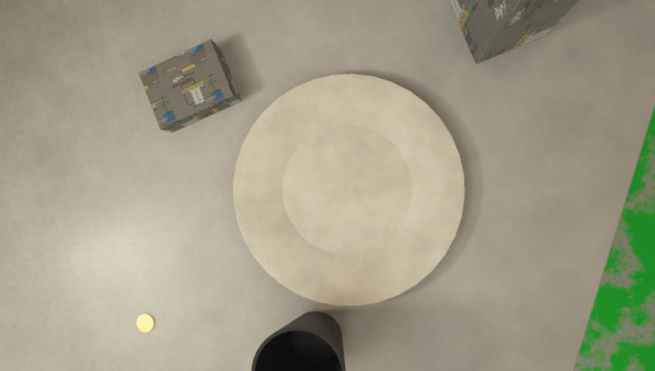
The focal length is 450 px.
At what distance from the camera does the box at (190, 86) appear? Report lengths in centimetres. Return JSON. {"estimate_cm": 46.9}
The coin at (145, 322) closer than 92 cm to the lens? Return JSON. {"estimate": true}
Guess how far point (582, 138) is from the lens. Report lengths in centimetres. Return JSON. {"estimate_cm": 44.8}
Need depth of the plate at (348, 189) from the camera. Report lengths in centimetres. Return JSON. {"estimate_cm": 47.0}
Let me know the depth of point (142, 332). Report lengths in centimetres. Return JSON. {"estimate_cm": 49.5}
Compute the depth of the cup at (303, 346) in camera coordinates. Report lengths in centimetres. Return JSON. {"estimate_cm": 46.9}
